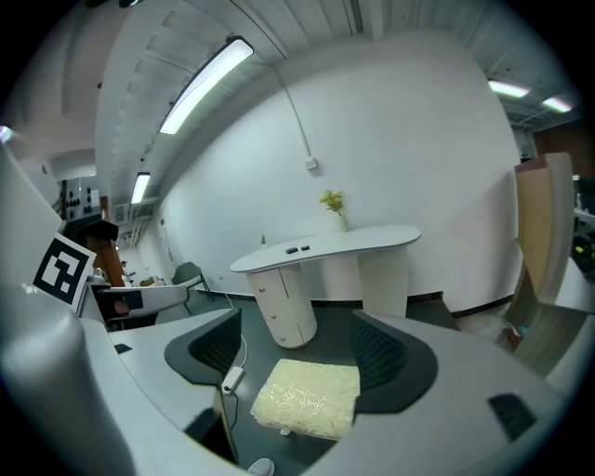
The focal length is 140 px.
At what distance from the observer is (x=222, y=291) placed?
203.3 centimetres

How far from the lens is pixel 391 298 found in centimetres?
63.0

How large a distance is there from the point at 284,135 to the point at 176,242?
2.837 m

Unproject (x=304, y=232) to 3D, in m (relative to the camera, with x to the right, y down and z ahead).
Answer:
(0.073, -0.085, 1.182)

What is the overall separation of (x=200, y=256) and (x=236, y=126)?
6.262ft

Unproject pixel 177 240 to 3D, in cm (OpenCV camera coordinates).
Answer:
(-235.6, -5.3, 230.7)

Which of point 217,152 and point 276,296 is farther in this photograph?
point 217,152

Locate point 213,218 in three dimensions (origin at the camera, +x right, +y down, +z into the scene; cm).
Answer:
(-104.8, -30.5, 162.6)

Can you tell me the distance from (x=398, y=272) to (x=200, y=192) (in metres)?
2.214

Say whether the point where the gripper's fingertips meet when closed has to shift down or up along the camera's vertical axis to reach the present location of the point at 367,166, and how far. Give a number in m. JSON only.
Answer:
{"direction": "up", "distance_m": 0.584}

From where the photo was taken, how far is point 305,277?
131.0 centimetres

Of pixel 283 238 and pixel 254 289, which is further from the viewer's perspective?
pixel 283 238

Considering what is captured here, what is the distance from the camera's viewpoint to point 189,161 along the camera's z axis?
1585 mm

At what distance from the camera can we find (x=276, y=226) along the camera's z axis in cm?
127.5

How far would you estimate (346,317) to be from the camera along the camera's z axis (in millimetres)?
1097

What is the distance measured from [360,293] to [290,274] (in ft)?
2.299

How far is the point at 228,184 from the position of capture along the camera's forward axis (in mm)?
1381

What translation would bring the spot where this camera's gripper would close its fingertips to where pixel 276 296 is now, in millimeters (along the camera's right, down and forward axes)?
(-111, 272, 718)

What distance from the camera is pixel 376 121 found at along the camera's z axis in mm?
718

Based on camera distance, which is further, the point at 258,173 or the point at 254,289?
the point at 258,173

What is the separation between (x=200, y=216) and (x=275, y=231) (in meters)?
1.269

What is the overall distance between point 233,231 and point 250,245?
27.6 centimetres

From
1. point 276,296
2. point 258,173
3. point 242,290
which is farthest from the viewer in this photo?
point 242,290

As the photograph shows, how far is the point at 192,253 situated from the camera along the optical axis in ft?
6.953

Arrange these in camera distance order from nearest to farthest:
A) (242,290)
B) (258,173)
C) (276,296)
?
(276,296), (258,173), (242,290)

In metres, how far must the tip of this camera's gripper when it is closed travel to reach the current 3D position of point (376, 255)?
0.626

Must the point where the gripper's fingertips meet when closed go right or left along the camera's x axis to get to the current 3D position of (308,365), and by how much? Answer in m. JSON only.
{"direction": "right", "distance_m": 0.053}
